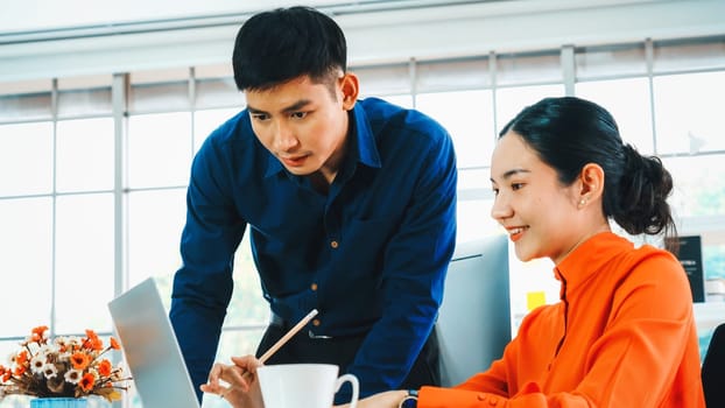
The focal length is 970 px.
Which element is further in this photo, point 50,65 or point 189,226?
point 50,65

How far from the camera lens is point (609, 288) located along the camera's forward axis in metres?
1.33

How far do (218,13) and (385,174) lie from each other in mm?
4801

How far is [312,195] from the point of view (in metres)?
1.79

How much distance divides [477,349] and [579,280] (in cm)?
37

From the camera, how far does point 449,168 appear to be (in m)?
1.81

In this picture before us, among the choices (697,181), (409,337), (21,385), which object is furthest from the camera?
(697,181)

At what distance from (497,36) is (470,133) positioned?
2.13 ft

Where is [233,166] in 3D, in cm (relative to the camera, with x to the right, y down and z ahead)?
(-24, -7, 182)

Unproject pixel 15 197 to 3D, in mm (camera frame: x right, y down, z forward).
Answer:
(-2526, -47, 7094)

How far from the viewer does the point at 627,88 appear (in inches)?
249

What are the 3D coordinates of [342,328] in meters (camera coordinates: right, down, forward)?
(-0.04, 0.23, 1.84)

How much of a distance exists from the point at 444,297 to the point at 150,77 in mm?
5493

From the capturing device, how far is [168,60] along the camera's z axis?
22.0 feet

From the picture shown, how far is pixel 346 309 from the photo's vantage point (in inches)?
71.6

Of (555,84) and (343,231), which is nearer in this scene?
(343,231)

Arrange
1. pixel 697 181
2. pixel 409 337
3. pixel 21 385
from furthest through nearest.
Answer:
pixel 697 181
pixel 21 385
pixel 409 337

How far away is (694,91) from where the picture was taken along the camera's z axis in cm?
625

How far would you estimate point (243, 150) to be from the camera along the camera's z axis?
1.83 metres

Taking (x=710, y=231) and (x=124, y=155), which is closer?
(x=710, y=231)

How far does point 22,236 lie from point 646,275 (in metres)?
6.44

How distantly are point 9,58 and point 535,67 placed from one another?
3.71 meters

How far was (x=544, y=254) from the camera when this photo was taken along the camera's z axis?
1.44m
